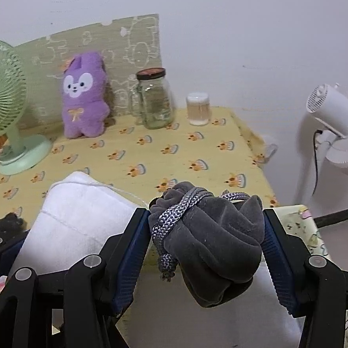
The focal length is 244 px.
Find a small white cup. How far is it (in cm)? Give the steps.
Location: (197, 108)
Edge pixels: (197, 92), (200, 125)
Span in pixels = √((200 - 197)² + (125 - 92)²) = 33 px
True span ≈ 8.1 cm
Distance from the camera = focal length · true span / span in pixels = 244 · 8.1 / 33 = 59.9 cm
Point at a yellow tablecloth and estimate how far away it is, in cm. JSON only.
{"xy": [143, 159], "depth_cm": 47.7}
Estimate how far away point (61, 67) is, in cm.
55.2
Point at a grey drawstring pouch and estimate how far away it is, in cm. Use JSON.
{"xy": [218, 249], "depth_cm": 9.0}
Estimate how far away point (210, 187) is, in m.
0.394
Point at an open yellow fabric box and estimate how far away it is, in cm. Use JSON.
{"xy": [301, 218], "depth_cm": 21.1}
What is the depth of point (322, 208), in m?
1.033
